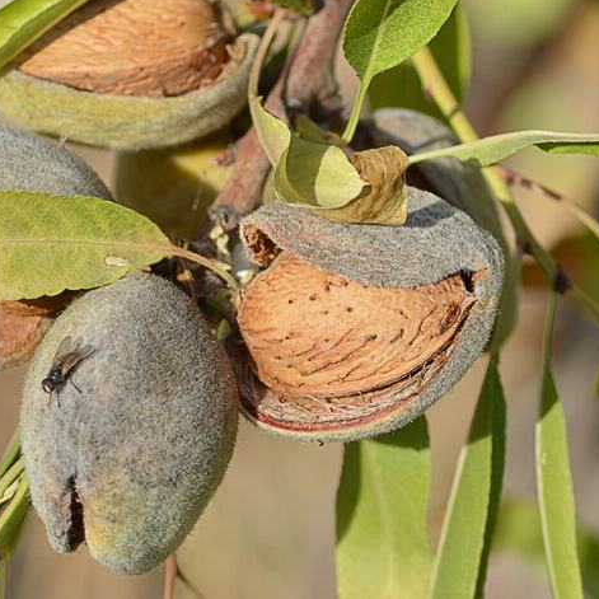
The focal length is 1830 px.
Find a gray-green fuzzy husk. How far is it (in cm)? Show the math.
Position in the image: (127, 424)
Edges: (110, 566), (145, 274)
Apparent span = √((145 − 110)² + (566 − 274)²) = 294 px
Real span ≈ 3.7 cm
Depth = focal length × real span / apparent span = 1830 × 3.7 / 294 = 23.0 cm
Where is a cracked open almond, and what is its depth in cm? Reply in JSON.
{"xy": [130, 60], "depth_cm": 26.7}
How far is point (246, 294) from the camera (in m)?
0.246
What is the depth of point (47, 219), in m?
0.237
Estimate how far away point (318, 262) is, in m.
0.237
